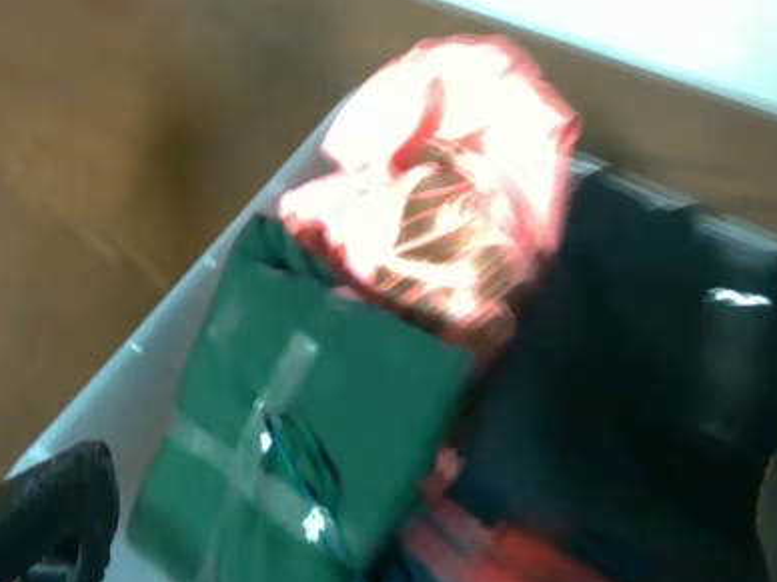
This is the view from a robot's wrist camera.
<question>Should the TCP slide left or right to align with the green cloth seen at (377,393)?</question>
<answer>Left</answer>
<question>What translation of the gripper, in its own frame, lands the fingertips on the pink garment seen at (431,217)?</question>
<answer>Left: 0.4 centimeters, down: 3.3 centimeters, forward: 20.4 centimeters</answer>
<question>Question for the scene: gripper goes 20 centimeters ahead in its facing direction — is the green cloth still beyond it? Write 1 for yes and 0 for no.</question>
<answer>0</answer>
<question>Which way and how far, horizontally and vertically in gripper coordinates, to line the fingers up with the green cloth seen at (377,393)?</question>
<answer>Left: 2.3 centimeters, down: 7.7 centimeters</answer>
